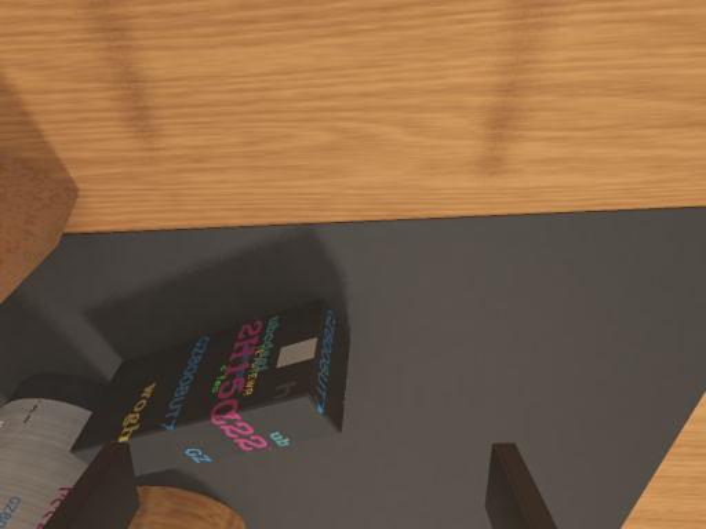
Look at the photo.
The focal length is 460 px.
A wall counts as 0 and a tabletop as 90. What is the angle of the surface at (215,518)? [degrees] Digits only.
0
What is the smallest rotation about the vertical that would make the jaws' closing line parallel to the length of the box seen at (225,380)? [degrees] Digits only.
26
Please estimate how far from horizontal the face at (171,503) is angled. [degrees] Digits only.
90
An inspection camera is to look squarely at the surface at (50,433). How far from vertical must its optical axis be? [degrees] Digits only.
90
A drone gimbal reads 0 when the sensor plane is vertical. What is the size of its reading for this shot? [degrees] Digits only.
51
